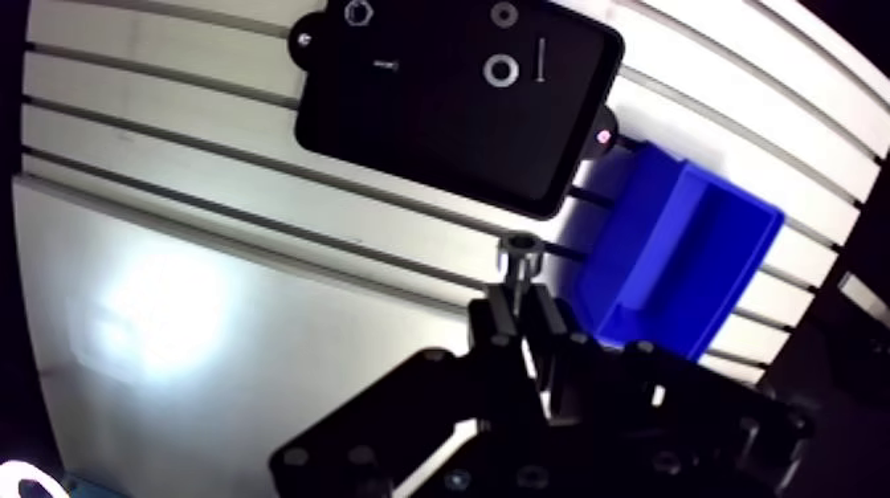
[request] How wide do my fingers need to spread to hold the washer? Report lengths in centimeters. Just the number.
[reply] 2.4
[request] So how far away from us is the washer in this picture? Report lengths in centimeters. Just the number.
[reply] 33.0
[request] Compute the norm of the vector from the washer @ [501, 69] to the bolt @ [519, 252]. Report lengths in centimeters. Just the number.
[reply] 21.2
